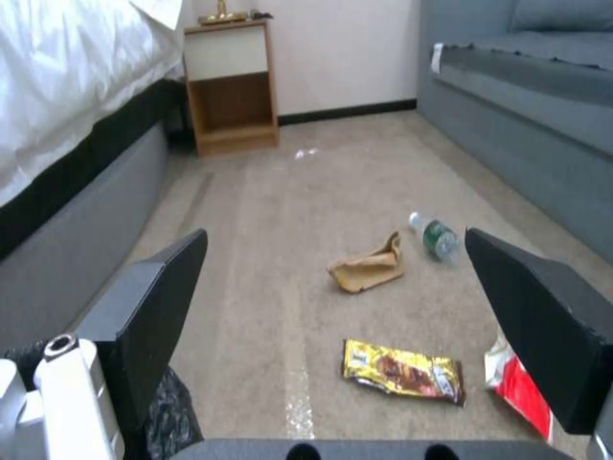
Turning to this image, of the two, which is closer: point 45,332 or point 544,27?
point 45,332

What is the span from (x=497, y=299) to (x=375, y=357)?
481mm

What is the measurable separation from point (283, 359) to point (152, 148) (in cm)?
91.9

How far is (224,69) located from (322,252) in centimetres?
92.4

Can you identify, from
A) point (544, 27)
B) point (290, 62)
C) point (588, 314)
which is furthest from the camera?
point (290, 62)

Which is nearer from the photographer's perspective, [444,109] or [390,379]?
[390,379]

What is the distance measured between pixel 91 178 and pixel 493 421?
38.58 inches

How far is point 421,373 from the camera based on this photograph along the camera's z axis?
1.741 feet

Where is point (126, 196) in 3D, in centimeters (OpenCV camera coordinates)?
(-54.8, -8.0, 93.8)

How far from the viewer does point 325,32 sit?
1.705 meters

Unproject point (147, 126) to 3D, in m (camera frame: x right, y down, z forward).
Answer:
(-0.611, -0.299, 1.181)

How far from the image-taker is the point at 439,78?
57.39 inches

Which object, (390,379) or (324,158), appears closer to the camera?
(390,379)

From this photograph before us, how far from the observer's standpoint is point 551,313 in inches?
3.09

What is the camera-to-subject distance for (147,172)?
3.666 feet

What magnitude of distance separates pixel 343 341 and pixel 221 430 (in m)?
0.250

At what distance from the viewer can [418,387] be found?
1.687 ft

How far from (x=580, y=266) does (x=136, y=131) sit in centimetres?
132.9

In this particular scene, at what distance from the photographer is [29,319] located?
0.617 meters

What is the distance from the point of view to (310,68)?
1.760m

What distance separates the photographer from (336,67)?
1768mm

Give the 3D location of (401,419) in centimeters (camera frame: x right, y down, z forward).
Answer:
(14.6, 22.1, 48.8)

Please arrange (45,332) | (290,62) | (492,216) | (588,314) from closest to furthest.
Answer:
1. (588,314)
2. (45,332)
3. (492,216)
4. (290,62)
